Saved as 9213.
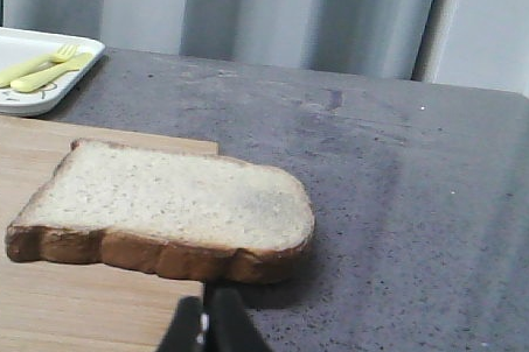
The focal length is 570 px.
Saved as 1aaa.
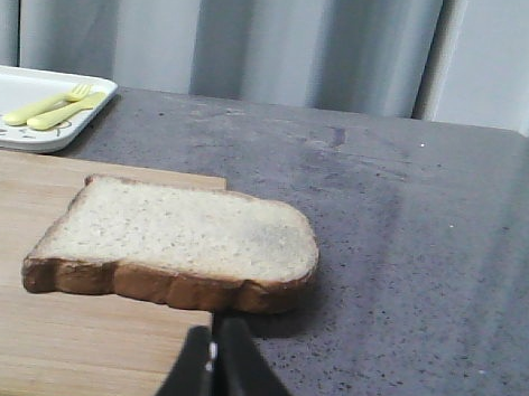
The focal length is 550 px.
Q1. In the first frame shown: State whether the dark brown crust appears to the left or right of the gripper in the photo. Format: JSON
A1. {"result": "left"}

